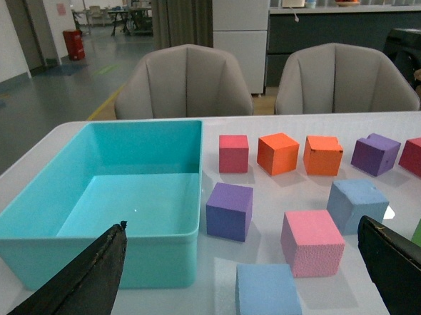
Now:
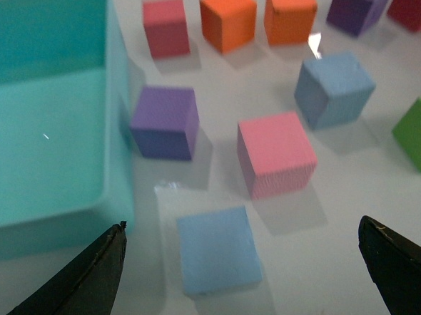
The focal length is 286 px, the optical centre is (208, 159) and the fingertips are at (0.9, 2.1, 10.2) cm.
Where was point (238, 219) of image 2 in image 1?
[284, 271]
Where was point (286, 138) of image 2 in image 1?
[320, 225]
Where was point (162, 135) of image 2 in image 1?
[228, 214]
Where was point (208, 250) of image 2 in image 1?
[260, 287]
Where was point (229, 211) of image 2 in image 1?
[277, 265]
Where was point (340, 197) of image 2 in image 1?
[368, 287]
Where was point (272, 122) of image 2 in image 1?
[310, 214]
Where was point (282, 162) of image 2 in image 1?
[317, 239]
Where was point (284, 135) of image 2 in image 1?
[319, 223]
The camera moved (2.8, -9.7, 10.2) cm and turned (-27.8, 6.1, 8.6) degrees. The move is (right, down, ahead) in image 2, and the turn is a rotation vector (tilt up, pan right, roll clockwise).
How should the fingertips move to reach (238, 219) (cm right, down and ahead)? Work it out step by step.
Same point in image 1: (284, 271)
Lens distortion: small
Without the rotation = (284, 271) rotated by (27.8, -6.1, -8.6) degrees = (253, 117)
Shift in y = 117 - 219 = -102 px
Pixels from centre = 117 - 159 = -42 px
Depth = (focal length * move down - pixels from centre * move ahead) / shift = (286 * (-9.7) - (-42) * 10.2) / (-102) = (-2774.2 - (-428.4)) / (-102) = -2345.8 / (-102) = 23.0 cm
Right of the camera = (x - centre x) * depth / focal length = (238 - 208) * 23.0 / 286 = 2.4 cm
Down from the camera = (y - centre y) * depth / focal length = (219 - 159) * 23.0 / 286 = 4.8 cm
Offset = (right, down, depth) - fingertips = (2.4, 4.8, 23.0) - (0.9, 2.1, 10.2) = (1.5, 2.7, 12.8) cm
Would the fingertips close on that exact spot? no
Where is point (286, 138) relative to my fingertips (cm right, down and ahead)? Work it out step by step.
Same point in image 1: (320, 225)
Lens distortion: small
Without the rotation = (320, 225) rotated by (27.8, -6.1, -8.6) degrees = (286, 69)
Shift in y = 69 - 138 = -69 px
Pixels from centre = 69 - 159 = -90 px
Depth = (focal length * move down - pixels from centre * move ahead) / shift = (286 * (-9.7) - (-90) * 10.2) / (-69) = (-2774.2 - (-918)) / (-69) = -1856.2 / (-69) = 26.9 cm
Right of the camera = (x - centre x) * depth / focal length = (286 - 208) * 26.9 / 286 = 7.3 cm
Down from the camera = (y - centre y) * depth / focal length = (138 - 159) * 26.9 / 286 = -2.0 cm
Offset = (right, down, depth) - fingertips = (7.3, -2.0, 26.9) - (0.9, 2.1, 10.2) = (6.4, -4.1, 16.7) cm
Would the fingertips close on that exact spot? no
